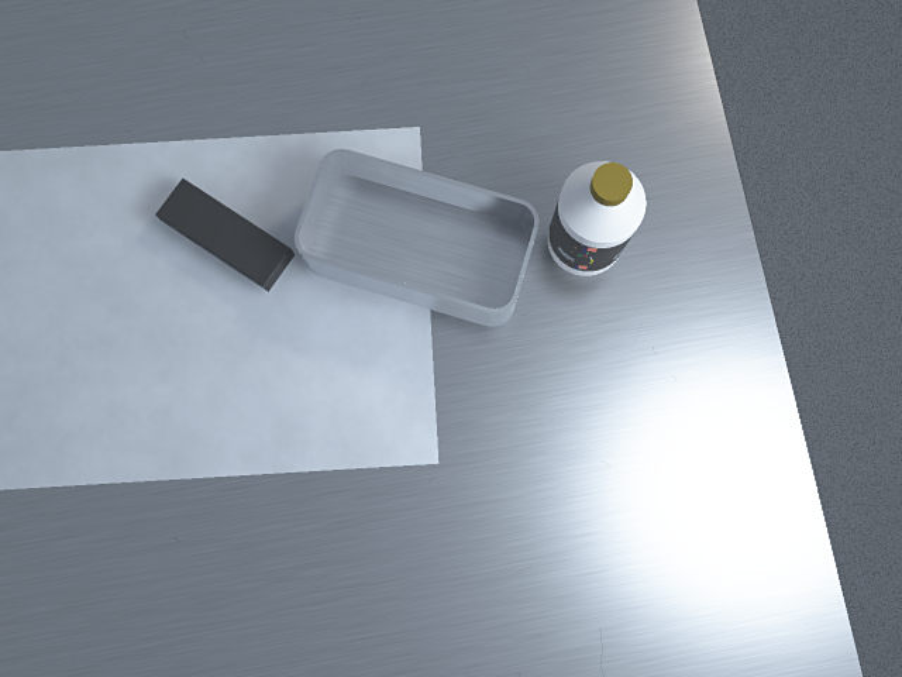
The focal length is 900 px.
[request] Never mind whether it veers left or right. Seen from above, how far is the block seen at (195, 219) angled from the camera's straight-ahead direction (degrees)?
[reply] 55
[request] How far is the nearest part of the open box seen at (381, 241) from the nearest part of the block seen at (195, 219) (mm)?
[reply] 9
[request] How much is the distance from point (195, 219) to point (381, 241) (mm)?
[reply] 164
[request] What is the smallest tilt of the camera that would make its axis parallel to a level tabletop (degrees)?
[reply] 79
